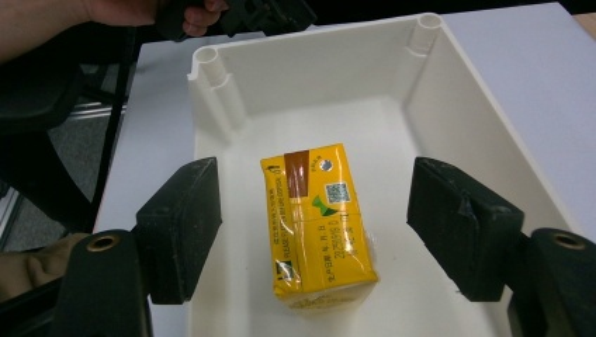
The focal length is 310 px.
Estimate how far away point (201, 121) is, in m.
0.25
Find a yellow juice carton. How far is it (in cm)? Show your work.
Pixel: (325, 278)
Edges: (270, 237), (361, 221)
Size in the image = √((361 − 270)² + (237 − 221)²) = 92 px
Physical size ≈ 3.7 cm
Depth = focal length × physical size ÷ size in the image = 310 × 3.7 ÷ 92 = 12.5 cm
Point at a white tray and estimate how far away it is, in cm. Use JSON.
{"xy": [371, 86], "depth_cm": 27.7}
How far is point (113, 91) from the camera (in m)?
1.24
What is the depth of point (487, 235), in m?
0.07
